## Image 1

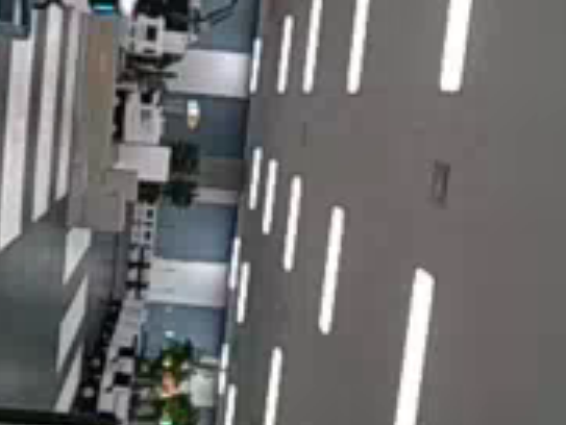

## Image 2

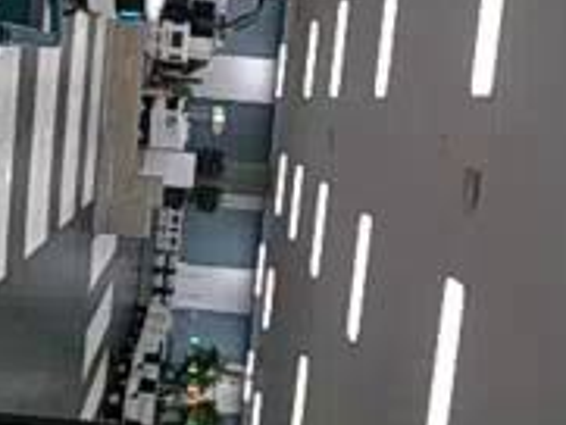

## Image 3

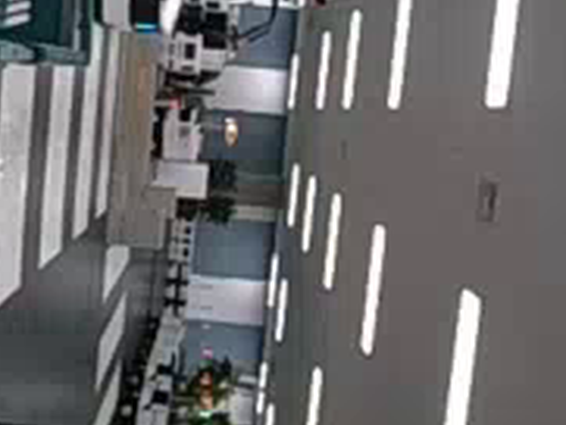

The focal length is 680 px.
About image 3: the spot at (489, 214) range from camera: 4.31 metres.
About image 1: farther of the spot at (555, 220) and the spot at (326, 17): The spot at (326, 17).
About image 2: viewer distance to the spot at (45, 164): 4.28 metres.
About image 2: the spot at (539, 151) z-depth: 3.56 metres.
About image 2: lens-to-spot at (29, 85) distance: 3.67 metres.
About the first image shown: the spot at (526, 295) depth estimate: 3.32 metres.
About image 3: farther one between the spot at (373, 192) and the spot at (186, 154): The spot at (186, 154).
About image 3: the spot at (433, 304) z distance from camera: 5.19 metres.
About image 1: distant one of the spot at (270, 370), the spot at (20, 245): The spot at (270, 370).
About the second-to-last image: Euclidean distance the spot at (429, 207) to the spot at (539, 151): 1.55 metres.
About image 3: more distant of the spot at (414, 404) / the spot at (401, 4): The spot at (401, 4).
